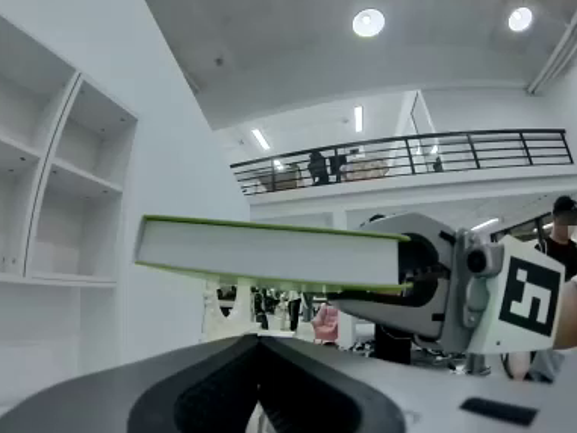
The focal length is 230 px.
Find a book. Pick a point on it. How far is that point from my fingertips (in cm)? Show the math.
Where the fingertips would meet: at (272, 328), depth ~ 11.0 cm
Book: at (264, 255), depth ~ 11.5 cm
Ahead = object depth - fingertip depth = 11.5 - 11.0 = 0.5 cm
Right of the fingertips ~ -0.4 cm
Down from the fingertips ~ -3.8 cm
Straight-line distance = sqrt(ahead**2 + right**2 + down**2) = sqrt(0.5**2 + (-0.4)**2 + (-3.8)**2) = 3.9 cm
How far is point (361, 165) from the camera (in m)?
4.421
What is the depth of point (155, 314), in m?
1.109
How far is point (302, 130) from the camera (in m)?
5.549
